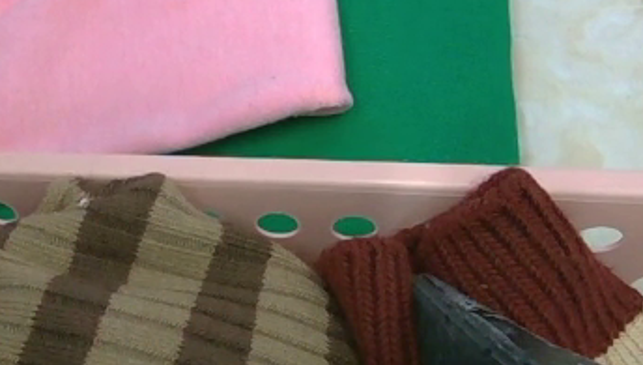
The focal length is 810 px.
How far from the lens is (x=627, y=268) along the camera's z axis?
0.170 m

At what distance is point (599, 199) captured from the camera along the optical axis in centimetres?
15.5

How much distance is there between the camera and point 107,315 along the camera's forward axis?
4.81 inches

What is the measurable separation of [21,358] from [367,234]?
0.234 ft

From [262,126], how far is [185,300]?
0.347 feet

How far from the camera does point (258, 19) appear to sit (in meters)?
0.238

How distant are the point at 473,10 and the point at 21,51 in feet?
0.453

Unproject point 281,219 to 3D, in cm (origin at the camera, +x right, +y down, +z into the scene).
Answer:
(-0.8, 0.7, 15.9)

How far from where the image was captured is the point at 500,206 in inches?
5.81

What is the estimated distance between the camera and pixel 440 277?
0.489 ft

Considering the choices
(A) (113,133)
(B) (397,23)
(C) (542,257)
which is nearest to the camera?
(C) (542,257)

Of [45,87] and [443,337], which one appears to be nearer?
[443,337]

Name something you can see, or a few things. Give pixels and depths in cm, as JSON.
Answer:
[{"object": "pink basket", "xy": [421, 199], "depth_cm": 15.3}]

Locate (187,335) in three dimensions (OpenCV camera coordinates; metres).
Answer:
(-0.021, 0.024, 0.124)

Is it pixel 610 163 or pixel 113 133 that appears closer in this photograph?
pixel 113 133

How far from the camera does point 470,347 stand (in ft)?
0.396

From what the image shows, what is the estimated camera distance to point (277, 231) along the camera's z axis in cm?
16.1

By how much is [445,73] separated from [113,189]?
0.128 meters
